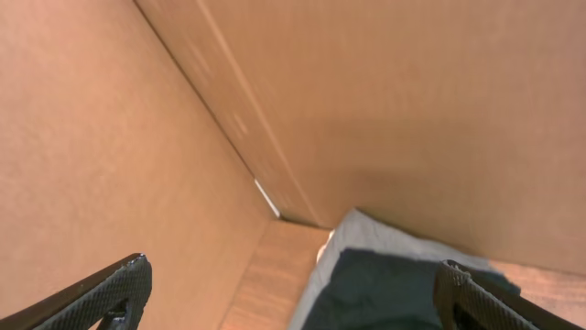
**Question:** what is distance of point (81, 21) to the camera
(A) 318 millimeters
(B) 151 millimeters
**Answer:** (A)

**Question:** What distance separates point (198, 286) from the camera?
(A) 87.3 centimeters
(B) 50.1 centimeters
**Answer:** (B)

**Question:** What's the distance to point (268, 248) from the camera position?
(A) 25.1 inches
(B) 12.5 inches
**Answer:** (A)

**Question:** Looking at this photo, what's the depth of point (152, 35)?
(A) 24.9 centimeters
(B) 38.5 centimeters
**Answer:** (B)

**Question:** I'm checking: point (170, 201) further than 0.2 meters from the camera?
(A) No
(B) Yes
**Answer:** (B)

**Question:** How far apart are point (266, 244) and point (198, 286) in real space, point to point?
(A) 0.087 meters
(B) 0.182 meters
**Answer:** (B)

